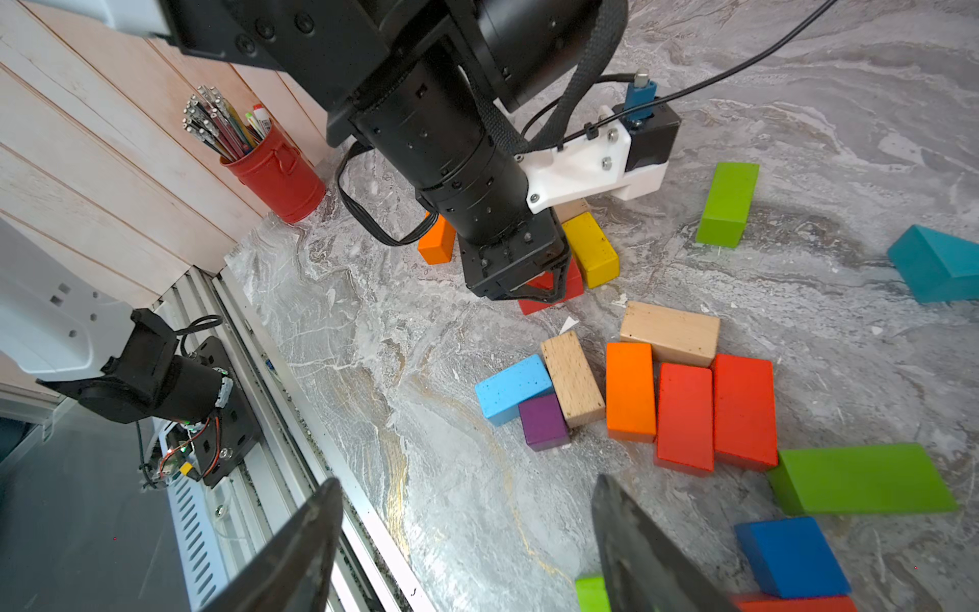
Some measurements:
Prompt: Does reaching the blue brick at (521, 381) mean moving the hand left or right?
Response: Right, I think.

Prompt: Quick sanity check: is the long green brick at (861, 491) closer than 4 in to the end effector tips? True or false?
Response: false

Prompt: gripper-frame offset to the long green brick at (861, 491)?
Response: It's 20.1 cm right, 7.2 cm down and 5.6 cm forward in the gripper's frame.

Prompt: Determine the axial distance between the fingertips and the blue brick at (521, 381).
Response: 15.2 cm from the fingertips.

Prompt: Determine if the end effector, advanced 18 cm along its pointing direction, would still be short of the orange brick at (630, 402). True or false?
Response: false

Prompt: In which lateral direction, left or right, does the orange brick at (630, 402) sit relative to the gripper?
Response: Right, that's it.

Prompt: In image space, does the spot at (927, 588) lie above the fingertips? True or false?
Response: False.

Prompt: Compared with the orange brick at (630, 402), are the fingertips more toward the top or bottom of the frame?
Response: The fingertips are nearer the bottom of the frame than the orange brick at (630, 402).

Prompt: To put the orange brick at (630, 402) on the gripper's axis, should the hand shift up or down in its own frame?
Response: To aim directly at the orange brick at (630, 402), the end effector must shift, in its own frame, down.

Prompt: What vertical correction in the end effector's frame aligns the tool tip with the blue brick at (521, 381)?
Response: For the arm to point straight at the blue brick at (521, 381), its up/down shift in the end effector's frame is 8.4 cm down.

